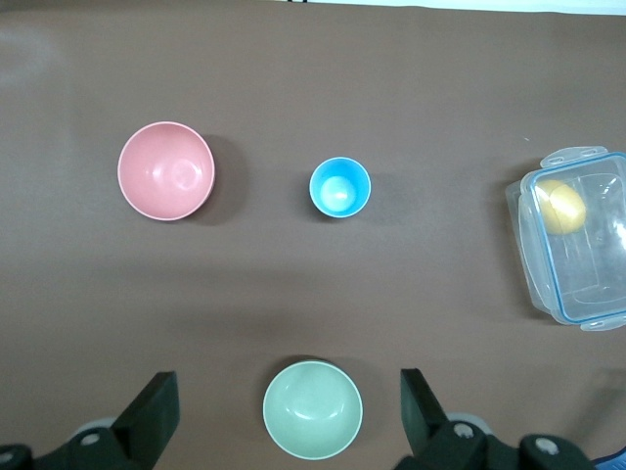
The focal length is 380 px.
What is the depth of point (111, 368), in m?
0.57
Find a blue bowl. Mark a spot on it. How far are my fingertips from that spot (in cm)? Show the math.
Where the fingertips would meet: at (290, 374), depth ≈ 16.4 cm
Blue bowl: at (339, 188), depth ≈ 54.8 cm
Forward = object depth - fingertip depth = 54.8 - 16.4 = 38.4 cm
Right of the fingertips ≈ 4.6 cm
Down from the fingertips ≈ -12.9 cm
Straight-line distance = sqrt(forward^2 + right^2 + down^2) = sqrt(38.4^2 + 4.6^2 + (-12.9)^2) = 40.8 cm
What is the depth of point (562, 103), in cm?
54.2
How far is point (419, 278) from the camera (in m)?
0.55
